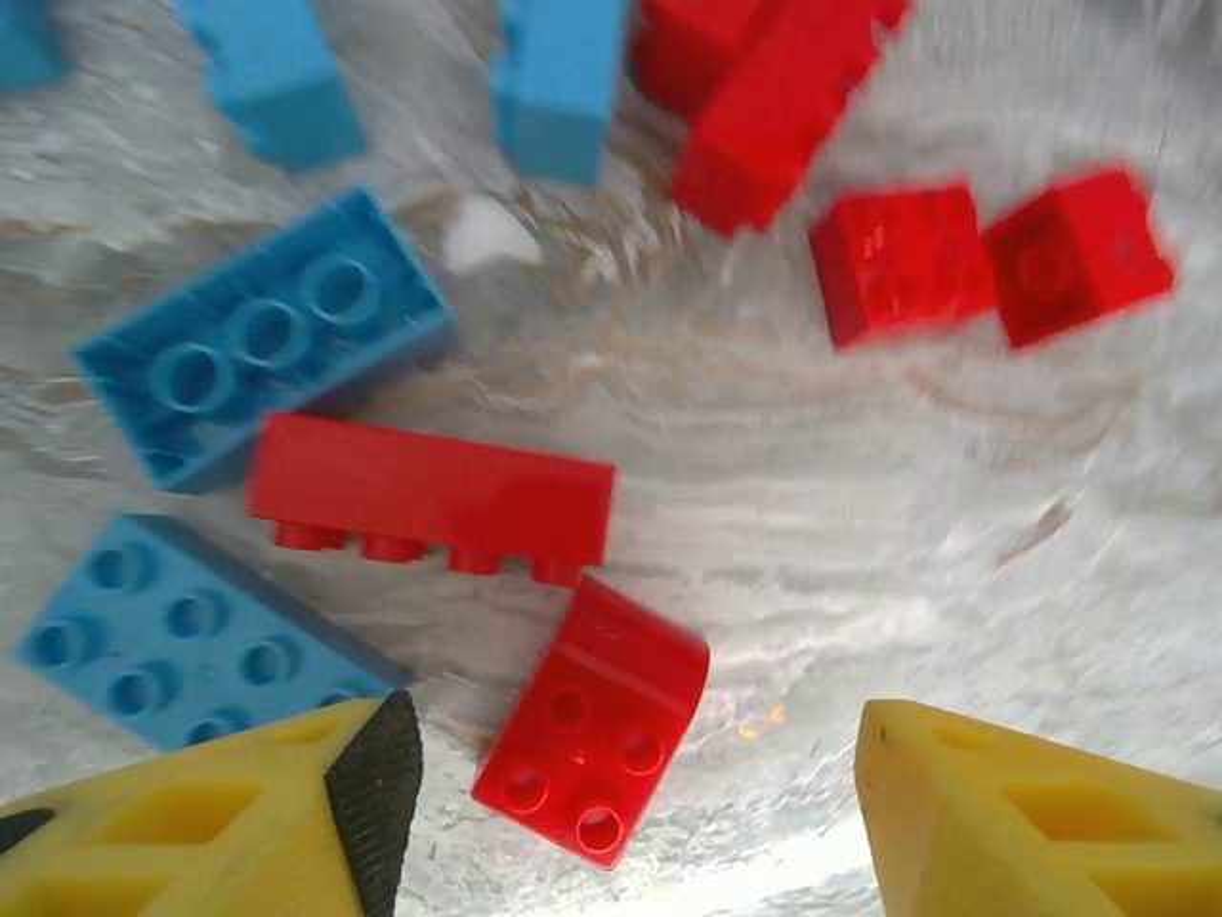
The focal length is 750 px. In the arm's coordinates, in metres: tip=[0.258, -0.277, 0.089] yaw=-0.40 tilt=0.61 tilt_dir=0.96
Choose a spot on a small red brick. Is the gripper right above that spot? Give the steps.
Small red brick: pixel (592, 746)
Spot straight below the gripper: (593, 681)
Gap right in the picture ≈ 0.000 m
Gap up in the picture ≈ -0.012 m
Picture right, in the arm's axes = (cos(yaw), sin(yaw)) = (cos(-0.40), sin(-0.40)) = (0.921, -0.389)
Picture up, in the arm's axes = (-sin(yaw), cos(yaw)) = (0.389, 0.921)
Move = gap right × picture right + gap up × picture up = 0.000 × (0.921, -0.389) + (-0.012) × (0.389, 0.921) = (-0.005, -0.011) m
Goal = tip + move = (0.258, -0.277) + (-0.005, -0.011) = (0.253, -0.288) m
Length of the move = √((-0.005)² + (-0.011)²) = 0.012 m
Lined up (within 0.02 m)? 0.012 < 0.02, so yes
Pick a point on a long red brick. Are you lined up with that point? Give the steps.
Long red brick: pixel (428, 501)
Spot straight below the gripper: (593, 681)
Gap right in the picture ≈ -0.031 m
Gap up in the picture ≈ 0.034 m
Picture right, in the arm's axes = (cos(yaw), sin(yaw)) = (cos(-0.40), sin(-0.40)) = (0.921, -0.389)
Picture up, in the arm's axes = (-sin(yaw), cos(yaw)) = (0.389, 0.921)
Move = gap right × picture right + gap up × picture up = -0.031 × (0.921, -0.389) + 0.034 × (0.389, 0.921) = (-0.015, 0.043) m
Goal = tip + move = (0.258, -0.277) + (-0.015, 0.043) = (0.243, -0.234) m
Length of the move = √((-0.015)² + 0.043²) = 0.046 m
Lined up (within 0.02 m)? 0.046 ≥ 0.02, so no
